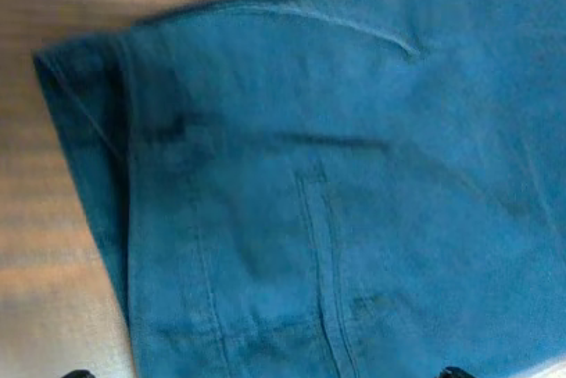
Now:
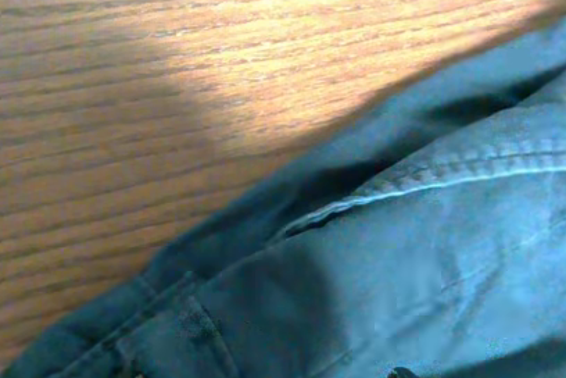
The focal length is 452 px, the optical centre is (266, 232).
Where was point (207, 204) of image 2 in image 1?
[150, 16]
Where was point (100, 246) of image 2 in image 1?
[79, 23]
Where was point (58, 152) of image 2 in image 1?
out of view
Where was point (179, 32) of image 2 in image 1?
out of view
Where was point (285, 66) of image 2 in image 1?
out of view
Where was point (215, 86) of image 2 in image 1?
out of view
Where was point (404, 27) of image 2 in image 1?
out of view
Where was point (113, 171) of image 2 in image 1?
out of view
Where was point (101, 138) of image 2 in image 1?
out of view
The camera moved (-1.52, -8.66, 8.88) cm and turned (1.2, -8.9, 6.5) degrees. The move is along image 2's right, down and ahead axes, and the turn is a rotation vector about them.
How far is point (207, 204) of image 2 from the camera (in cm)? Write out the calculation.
Same point in image 1: (150, 16)
Lens distortion: small
With the camera's turn undone = (150, 16) rotated by (-1.2, 8.9, -6.5) degrees = (201, 44)
Shift in y = 44 - 204 = -160 px
Pixels from centre = 44 - 232 = -188 px
Depth = (focal length * move down - pixels from centre * move ahead) / shift = (452 * (-8.66) - (-188) * 8.88) / (-160) = (-3914.32 - (-1669.44)) / (-160) = -2244.88 / (-160) = 14.0 cm
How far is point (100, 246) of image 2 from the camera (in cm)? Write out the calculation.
Same point in image 1: (79, 23)
Lens distortion: small
With the camera's turn undone = (79, 23) rotated by (-1.2, 8.9, -6.5) degrees = (138, 62)
Shift in y = 62 - 246 = -184 px
Pixels from centre = 62 - 232 = -170 px
Depth = (focal length * move down - pixels from centre * move ahead) / shift = (452 * (-8.66) - (-170) * 8.88) / (-184) = (-3914.32 - (-1509.6)) / (-184) = -2404.72 / (-184) = 13.1 cm
